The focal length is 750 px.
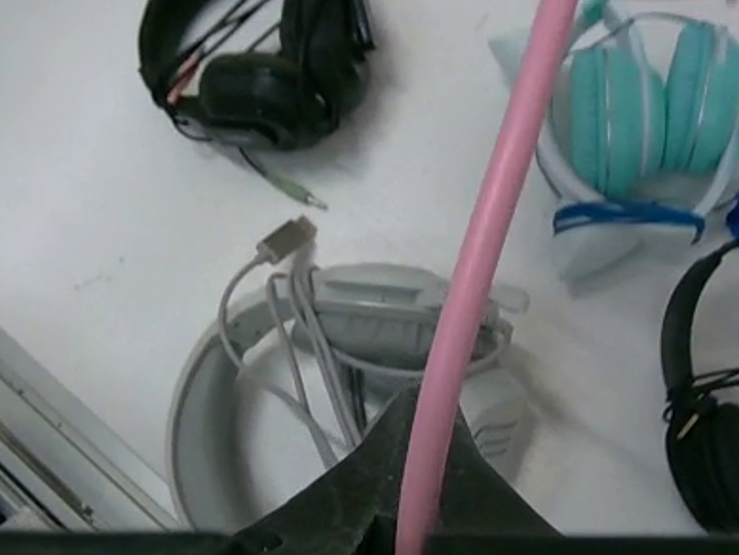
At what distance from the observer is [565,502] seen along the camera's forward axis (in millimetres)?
414

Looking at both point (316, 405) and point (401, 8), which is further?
point (401, 8)

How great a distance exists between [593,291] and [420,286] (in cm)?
13.2

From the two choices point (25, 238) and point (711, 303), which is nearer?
point (711, 303)

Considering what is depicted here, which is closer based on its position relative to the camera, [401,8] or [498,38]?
[498,38]

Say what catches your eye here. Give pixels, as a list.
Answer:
- cable [496,202]

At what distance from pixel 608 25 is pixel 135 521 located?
1.423 ft

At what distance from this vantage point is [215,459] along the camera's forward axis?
45.5cm

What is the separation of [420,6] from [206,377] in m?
0.310

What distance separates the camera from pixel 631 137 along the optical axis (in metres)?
0.410

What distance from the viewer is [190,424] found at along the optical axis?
44.9cm

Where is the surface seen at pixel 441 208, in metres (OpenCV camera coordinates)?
(0.049, -0.046, 0.497)

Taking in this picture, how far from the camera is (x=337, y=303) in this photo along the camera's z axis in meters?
0.389

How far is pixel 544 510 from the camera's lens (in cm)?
41.6

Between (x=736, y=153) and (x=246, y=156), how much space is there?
0.323m

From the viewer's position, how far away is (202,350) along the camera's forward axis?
0.446m

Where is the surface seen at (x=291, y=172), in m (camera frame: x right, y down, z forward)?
(-0.053, -0.073, 0.534)

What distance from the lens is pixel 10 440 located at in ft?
1.720
